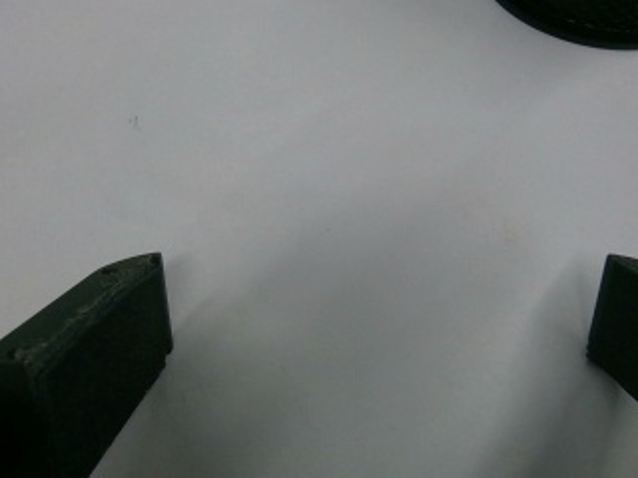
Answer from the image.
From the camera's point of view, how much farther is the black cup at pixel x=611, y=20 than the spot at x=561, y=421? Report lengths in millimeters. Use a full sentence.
The front-to-back separation from the spot at x=561, y=421 back to the black cup at pixel x=611, y=20 is 45 mm.
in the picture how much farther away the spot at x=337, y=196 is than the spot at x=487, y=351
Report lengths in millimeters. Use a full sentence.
The additional distance from the camera to the spot at x=337, y=196, beyond the spot at x=487, y=351, is 21 mm.
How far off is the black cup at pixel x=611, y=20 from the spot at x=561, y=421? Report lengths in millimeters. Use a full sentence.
The direct distance between the spot at x=561, y=421 and the black cup at pixel x=611, y=20 works out to 127 mm.
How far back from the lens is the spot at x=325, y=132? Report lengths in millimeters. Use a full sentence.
The spot at x=325, y=132 lies at roughly 128 mm from the camera.
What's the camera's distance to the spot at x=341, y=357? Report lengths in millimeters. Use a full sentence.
The spot at x=341, y=357 has a depth from the camera of 99 mm.
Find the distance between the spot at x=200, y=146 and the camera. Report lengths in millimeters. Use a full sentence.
The spot at x=200, y=146 sits 124 mm from the camera.
